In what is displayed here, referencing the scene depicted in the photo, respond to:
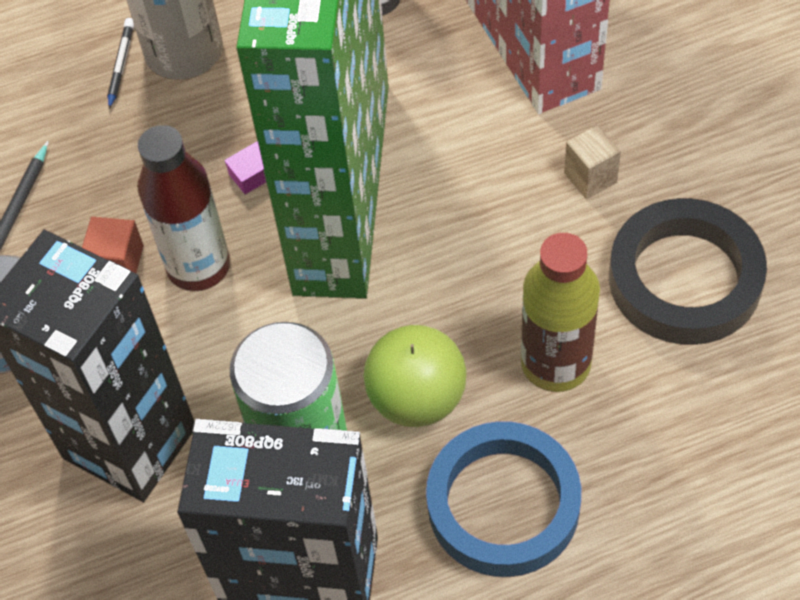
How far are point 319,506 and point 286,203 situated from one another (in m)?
0.243

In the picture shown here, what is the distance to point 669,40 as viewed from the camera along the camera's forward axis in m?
1.217

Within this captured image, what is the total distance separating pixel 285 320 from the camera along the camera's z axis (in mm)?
1101

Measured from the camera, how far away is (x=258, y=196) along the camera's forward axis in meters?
1.160

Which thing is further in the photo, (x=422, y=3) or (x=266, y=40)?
(x=422, y=3)

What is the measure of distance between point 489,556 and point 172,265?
318 mm

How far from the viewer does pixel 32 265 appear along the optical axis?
89.2cm

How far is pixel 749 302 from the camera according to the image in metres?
1.060

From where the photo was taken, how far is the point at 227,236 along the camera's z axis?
3.747 feet

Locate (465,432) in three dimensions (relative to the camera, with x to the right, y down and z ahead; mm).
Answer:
(45, 90, 1020)

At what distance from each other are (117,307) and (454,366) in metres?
0.246

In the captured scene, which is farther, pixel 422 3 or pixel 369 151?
pixel 422 3

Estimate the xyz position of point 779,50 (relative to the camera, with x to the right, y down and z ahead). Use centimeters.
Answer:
(30.5, -20.0, 120.6)

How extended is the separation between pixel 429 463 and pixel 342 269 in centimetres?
15.3

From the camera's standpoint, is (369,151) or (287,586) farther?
(369,151)

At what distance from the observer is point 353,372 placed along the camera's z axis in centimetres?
107.6

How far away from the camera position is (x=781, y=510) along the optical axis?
39.51 inches
